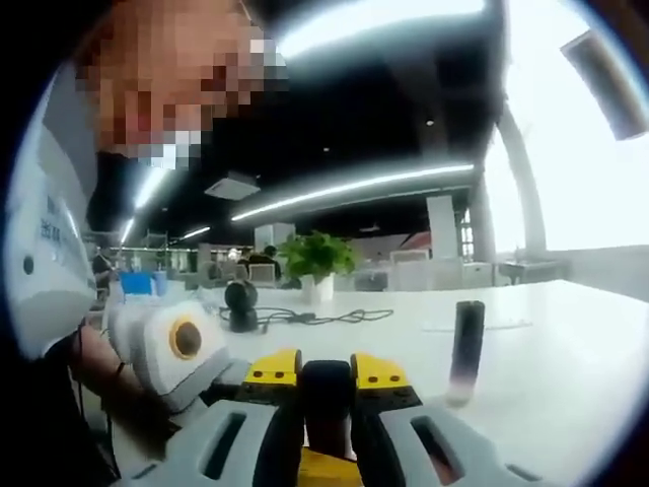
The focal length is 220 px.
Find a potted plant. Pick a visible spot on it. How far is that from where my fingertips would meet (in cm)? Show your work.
Where the fingertips would meet: pixel (352, 337), depth ≈ 12.8 cm
Potted plant: pixel (316, 256), depth ≈ 85.2 cm
Forward = object depth − fingertip depth = 85.2 − 12.8 = 72.4 cm
Right of the fingertips ≈ -8.2 cm
Down from the fingertips ≈ -3.0 cm
Distance = √(forward² + right² + down²) = √(72.4² + (-8.2)² + (-3.0)²) = 72.9 cm
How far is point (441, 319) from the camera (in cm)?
51.6
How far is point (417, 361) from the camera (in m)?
0.304
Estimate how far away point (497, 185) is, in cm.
254.3
